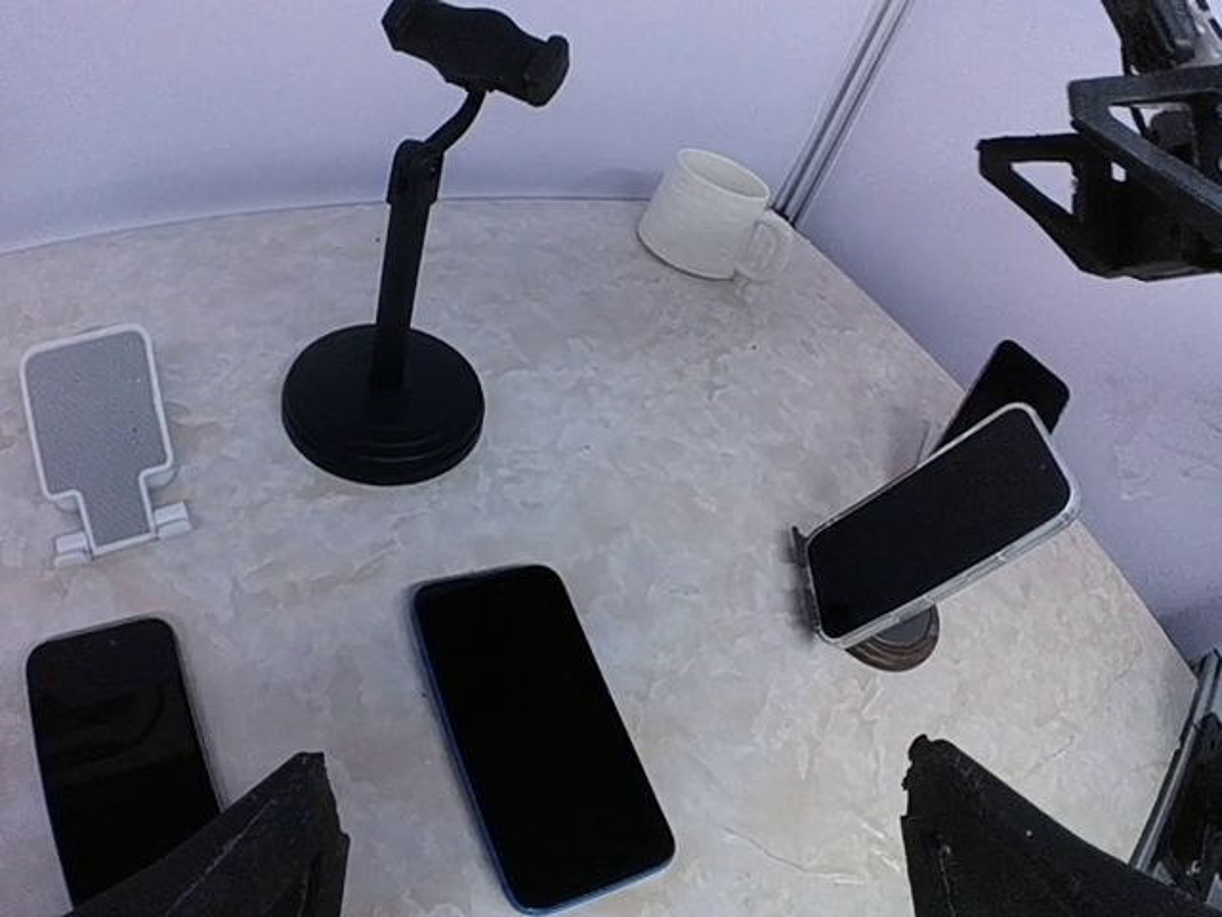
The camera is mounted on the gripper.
The phone lies, in relation to the white mug, on the right side of it in the image.
The phone is the target; the vertical direction the white mug needs to travel in the image is down.
the depth move for the phone to reach the white mug, relative to the camera, is farther
